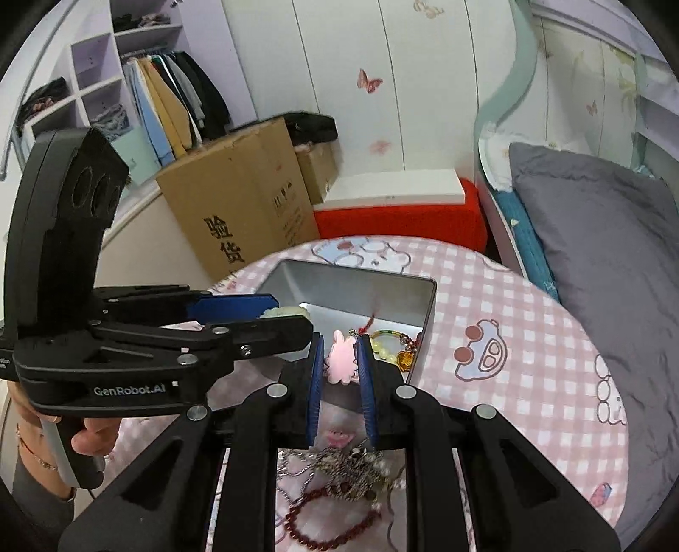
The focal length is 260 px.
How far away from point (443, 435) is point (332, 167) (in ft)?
4.421

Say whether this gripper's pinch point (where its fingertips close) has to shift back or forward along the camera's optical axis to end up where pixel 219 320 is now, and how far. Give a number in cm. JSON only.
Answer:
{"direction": "forward", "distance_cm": 2.0}

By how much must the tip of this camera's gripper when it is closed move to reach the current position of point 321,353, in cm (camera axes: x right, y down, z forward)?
(-0.8, -0.5, -2.5)

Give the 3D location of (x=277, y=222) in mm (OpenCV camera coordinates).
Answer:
(-202, -182, 844)

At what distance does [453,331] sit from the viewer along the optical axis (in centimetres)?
22.0

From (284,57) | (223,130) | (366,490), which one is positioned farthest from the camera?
(223,130)

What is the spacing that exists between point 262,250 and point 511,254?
848mm

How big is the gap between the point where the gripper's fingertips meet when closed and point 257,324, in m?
0.044

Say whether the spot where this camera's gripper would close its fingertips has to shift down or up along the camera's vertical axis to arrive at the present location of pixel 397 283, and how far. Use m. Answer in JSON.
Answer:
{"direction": "up", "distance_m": 0.032}

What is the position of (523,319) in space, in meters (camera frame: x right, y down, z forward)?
(0.179, 0.041, 0.206)

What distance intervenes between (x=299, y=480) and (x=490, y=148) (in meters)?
1.298

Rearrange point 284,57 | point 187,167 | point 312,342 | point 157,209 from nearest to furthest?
point 312,342 → point 187,167 → point 157,209 → point 284,57

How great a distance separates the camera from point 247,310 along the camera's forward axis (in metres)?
0.158

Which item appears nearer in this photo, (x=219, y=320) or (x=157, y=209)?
(x=219, y=320)

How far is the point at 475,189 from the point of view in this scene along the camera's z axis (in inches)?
44.46

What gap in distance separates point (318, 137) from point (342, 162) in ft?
0.985

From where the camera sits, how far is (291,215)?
0.929 metres

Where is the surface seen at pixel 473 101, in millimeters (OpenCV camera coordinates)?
(631, -820, 902)

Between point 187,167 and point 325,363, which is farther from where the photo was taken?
point 187,167

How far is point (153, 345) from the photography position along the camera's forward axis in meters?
0.078

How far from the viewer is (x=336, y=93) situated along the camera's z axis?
1048mm

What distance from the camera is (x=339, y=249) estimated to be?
33.9 cm

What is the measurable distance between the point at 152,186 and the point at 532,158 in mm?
1552

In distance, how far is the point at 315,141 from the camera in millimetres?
1038

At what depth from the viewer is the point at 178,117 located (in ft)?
2.676

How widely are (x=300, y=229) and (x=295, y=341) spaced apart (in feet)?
2.971
